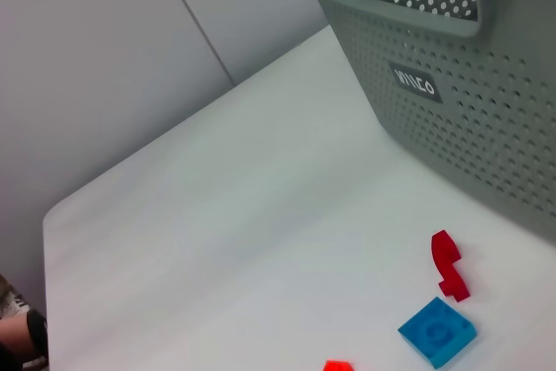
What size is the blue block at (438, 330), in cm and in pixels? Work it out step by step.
Physical span ≈ 3.1 cm
Edges: (418, 351), (457, 312)
Span in pixels = √((457 - 418)² + (351 - 312)²) = 55 px
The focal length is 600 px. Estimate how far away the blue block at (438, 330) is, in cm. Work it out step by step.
Distance from the camera = focal length × physical span / span in pixels = 600 × 3.1 / 55 = 33.8 cm
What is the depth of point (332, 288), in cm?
42.5
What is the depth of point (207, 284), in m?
0.50
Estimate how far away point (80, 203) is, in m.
0.75
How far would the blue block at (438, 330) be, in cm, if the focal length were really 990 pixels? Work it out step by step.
Distance from the camera = focal length × physical span / span in pixels = 990 × 3.1 / 55 = 55.8 cm
